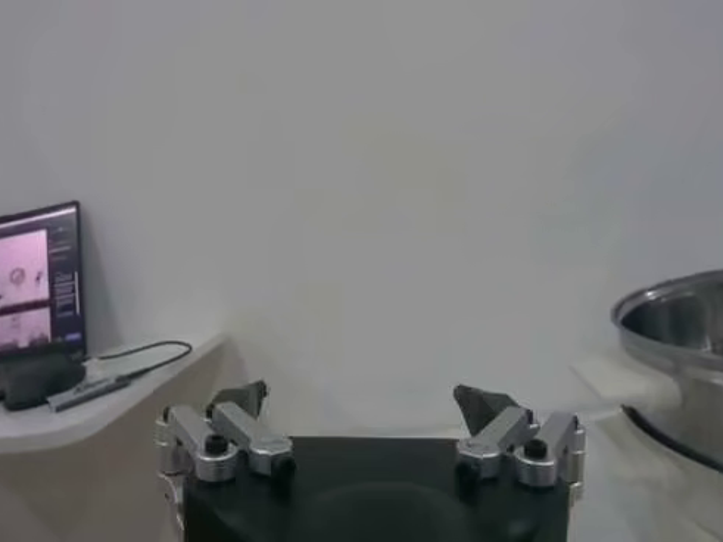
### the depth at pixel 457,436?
71.1 cm.

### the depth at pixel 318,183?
73.6 cm.

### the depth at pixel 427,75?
70.0 cm.

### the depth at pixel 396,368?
74.7 cm.

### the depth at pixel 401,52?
70.2 cm.

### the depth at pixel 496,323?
72.1 cm.

